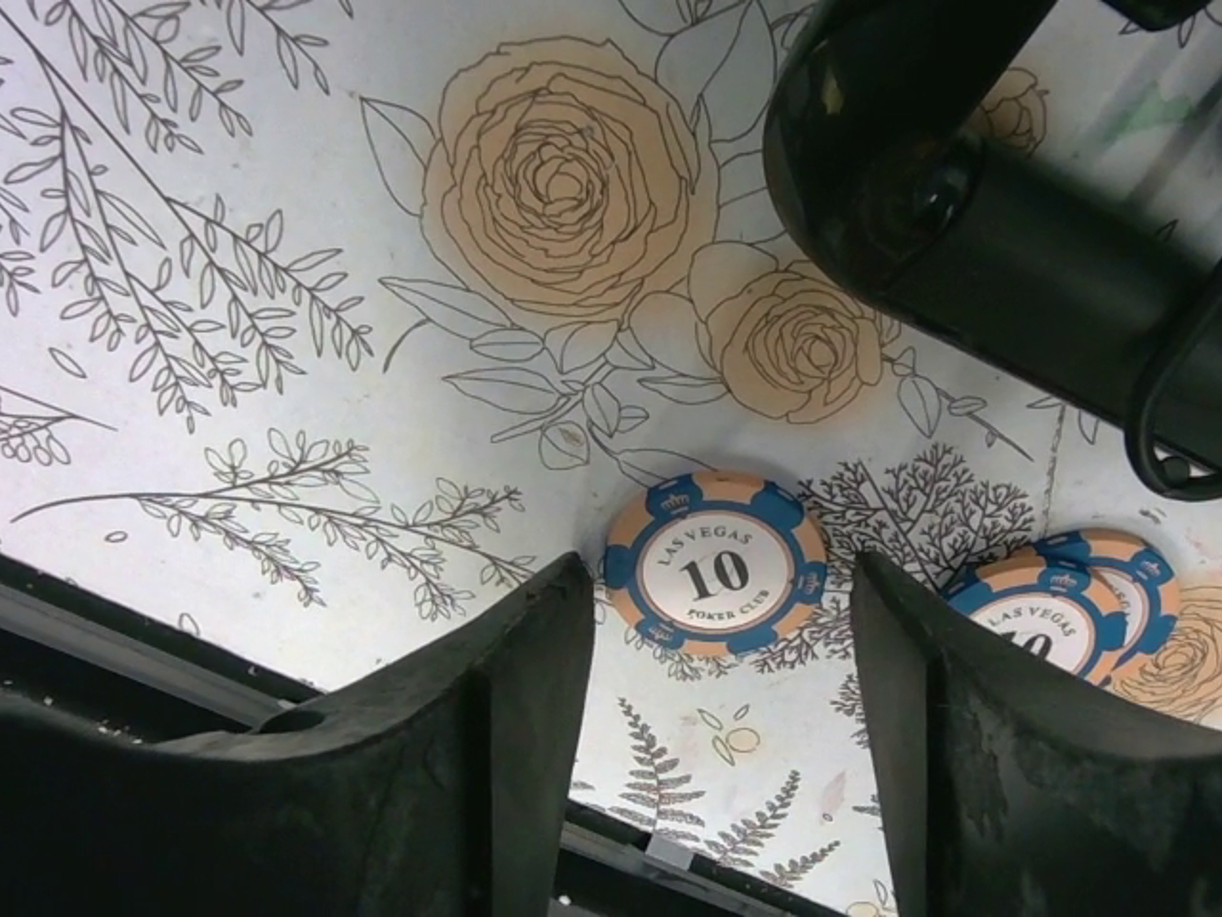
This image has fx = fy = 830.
- camera-to-poker chip near [715, 543] distance: 0.14 m.
- gripper opening for the poker chip near [715, 543]: 0.04 m.
